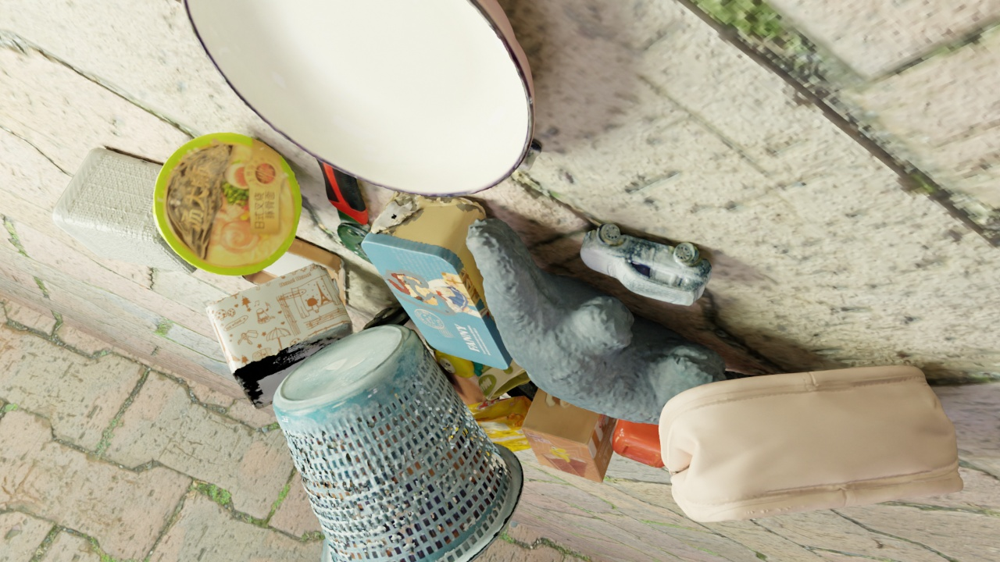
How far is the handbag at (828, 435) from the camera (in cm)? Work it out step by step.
Edges: (662, 460), (951, 422)
Real size ≈ 23.7 cm
Size in pixels = √((951 − 662)² + (460 − 422)²) = 291 px
Focal length ≈ 720 px
Depth = focal length × real size / size in pixels = 720 × 23.7 / 291 = 58.6 cm
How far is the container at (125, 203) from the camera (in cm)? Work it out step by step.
Edges: (58, 226), (195, 267)
Real size ≈ 14.2 cm
Size in pixels = √((195 − 58)² + (267 − 226)²) = 143 px
Depth = focal length × real size / size in pixels = 720 × 14.2 / 143 = 71.5 cm
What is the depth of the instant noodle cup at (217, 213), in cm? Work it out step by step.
Edges: (153, 203), (301, 203)
Real size ≈ 12.6 cm
Size in pixels = 301 − 153 = 148 px
Depth = focal length × real size / size in pixels = 720 × 12.6 / 148 = 61.3 cm
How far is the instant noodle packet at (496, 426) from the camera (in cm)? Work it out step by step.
Edges: (466, 406), (530, 406)
Real size ≈ 7.5 cm
Size in pixels = 530 − 466 = 64 px
Depth = focal length × real size / size in pixels = 720 × 7.5 / 64 = 84.4 cm
